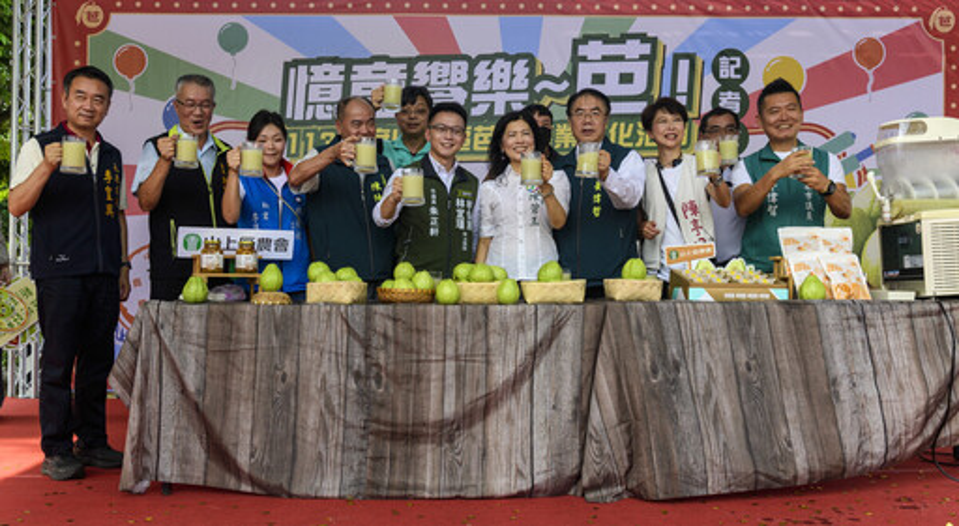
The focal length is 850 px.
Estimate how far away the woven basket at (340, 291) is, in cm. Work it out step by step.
Edge pixels: (306, 292), (367, 292)
Real size ≈ 20.9 cm
Apparent size = 367 − 306 = 61 px
Distance = focal length × real size ÷ apparent size = 850 × 20.9 ÷ 61 = 291.2 cm
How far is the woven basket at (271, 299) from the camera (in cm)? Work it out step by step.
Edge pixels: (250, 299), (291, 299)
Real size ≈ 14.0 cm
Apparent size = 291 − 250 = 41 px
Distance = focal length × real size ÷ apparent size = 850 × 14.0 ÷ 41 = 290.2 cm
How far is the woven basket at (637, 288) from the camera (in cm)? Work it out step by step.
Edge pixels: (604, 289), (663, 289)
Real size ≈ 20.7 cm
Apparent size = 663 − 604 = 59 px
Distance = focal length × real size ÷ apparent size = 850 × 20.7 ÷ 59 = 298.2 cm
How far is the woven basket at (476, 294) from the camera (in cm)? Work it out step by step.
Edge pixels: (457, 284), (499, 284)
Real size ≈ 14.4 cm
Apparent size = 499 − 457 = 42 px
Distance = focal length × real size ÷ apparent size = 850 × 14.4 ÷ 42 = 291.4 cm
